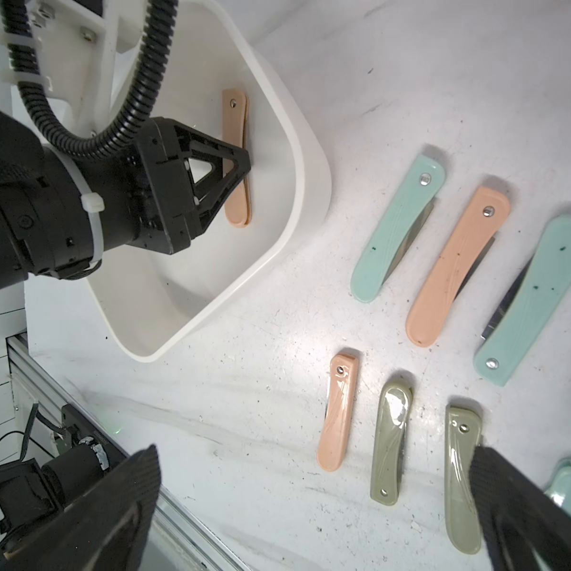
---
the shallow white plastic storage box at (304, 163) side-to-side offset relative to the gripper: 0.2 inches to the left
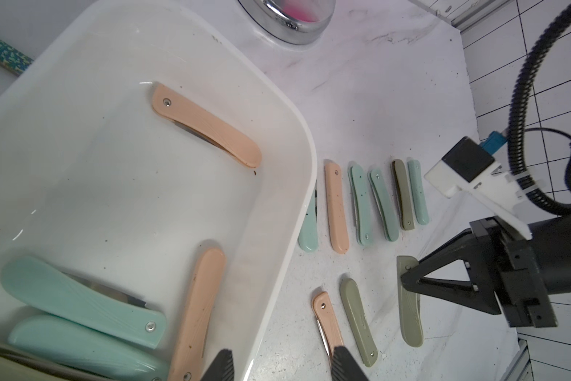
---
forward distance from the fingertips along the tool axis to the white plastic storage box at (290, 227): 4.0 inches
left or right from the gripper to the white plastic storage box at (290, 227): right
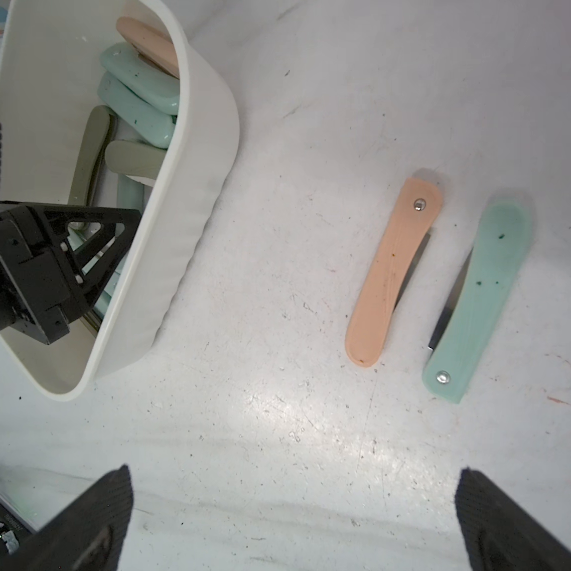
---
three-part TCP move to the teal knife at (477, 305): 3.5 inches to the right, 0.5 inches up and 3.3 inches forward
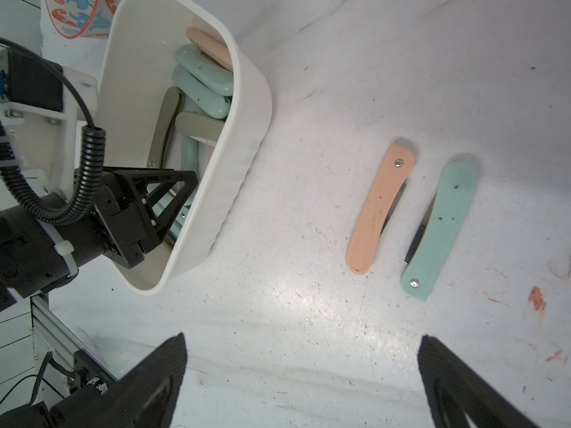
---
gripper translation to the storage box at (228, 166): 2.4 inches to the left, 1.3 inches up and 5.1 inches forward
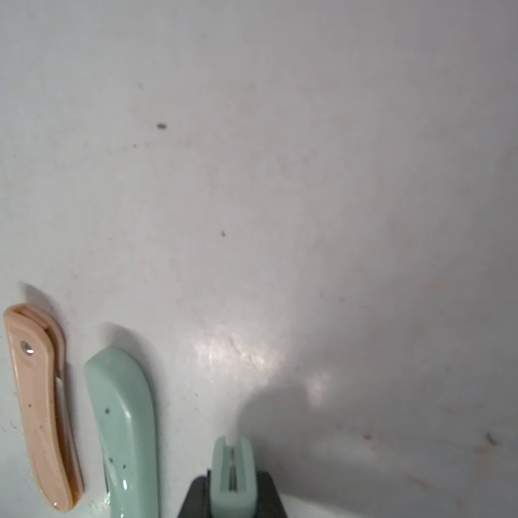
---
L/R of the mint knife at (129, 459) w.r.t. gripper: left
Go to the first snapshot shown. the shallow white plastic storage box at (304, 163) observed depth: 6.9 inches
